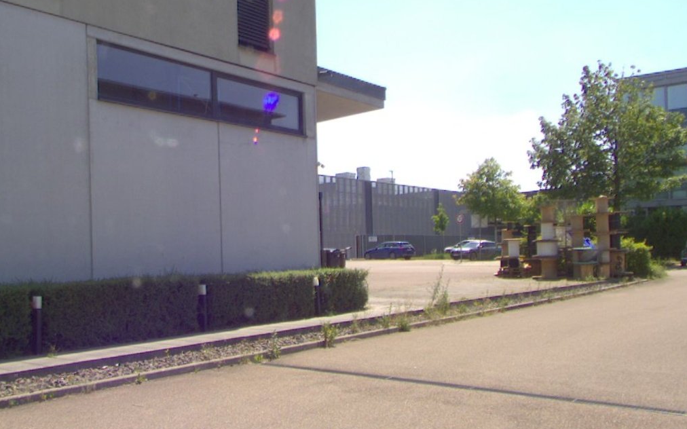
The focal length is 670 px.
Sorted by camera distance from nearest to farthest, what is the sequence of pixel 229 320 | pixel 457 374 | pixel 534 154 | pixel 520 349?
pixel 457 374 → pixel 520 349 → pixel 229 320 → pixel 534 154

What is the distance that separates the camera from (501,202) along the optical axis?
47556 mm

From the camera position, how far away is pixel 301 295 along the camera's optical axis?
1237 centimetres

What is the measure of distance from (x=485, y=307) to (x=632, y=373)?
753cm

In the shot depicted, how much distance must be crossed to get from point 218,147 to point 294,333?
13.0 ft

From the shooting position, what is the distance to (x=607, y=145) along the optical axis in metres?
40.6

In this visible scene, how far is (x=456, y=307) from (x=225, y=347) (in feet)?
22.1

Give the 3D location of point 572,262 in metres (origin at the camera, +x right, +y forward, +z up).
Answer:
(8.50, 27.14, -1.79)

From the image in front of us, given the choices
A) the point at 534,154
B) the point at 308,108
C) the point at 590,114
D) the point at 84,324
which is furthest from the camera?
the point at 534,154

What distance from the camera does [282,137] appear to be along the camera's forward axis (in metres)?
14.1

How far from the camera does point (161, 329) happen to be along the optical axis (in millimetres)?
9666

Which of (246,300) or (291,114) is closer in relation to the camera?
(246,300)

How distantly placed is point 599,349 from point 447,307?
447 cm

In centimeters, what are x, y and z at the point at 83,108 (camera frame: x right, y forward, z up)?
(-411, 1013, 163)

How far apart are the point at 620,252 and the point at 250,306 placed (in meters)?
18.6

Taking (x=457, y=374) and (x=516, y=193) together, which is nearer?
(x=457, y=374)

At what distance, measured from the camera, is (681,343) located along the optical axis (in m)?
10.5

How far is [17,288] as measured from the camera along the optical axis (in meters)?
7.92

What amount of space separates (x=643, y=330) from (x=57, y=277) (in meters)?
9.65

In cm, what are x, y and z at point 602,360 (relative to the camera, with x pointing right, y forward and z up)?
(321, 905, -179)

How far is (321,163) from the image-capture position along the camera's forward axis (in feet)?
49.7

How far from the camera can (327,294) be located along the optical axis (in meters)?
13.2

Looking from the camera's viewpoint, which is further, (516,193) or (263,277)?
(516,193)
